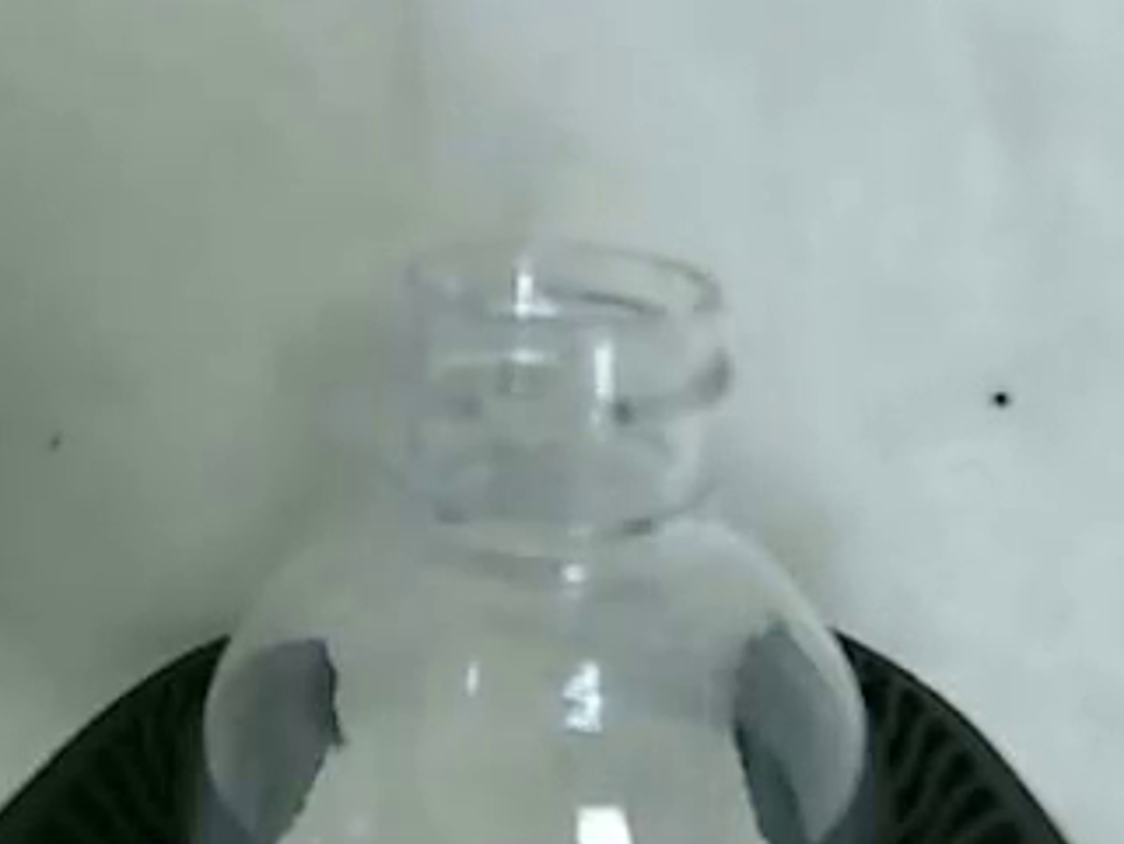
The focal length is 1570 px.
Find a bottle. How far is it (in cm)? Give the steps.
Location: (533, 730)
Opposite edges: (211, 793), (856, 793)
Apparent span = 856 - 211 = 645 px
True span ≈ 4.8 cm
Distance = focal length * true span / apparent span = 1570 * 4.8 / 645 = 11.7 cm
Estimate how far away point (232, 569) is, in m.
0.126
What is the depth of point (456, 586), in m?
0.121
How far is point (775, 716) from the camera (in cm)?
12.0
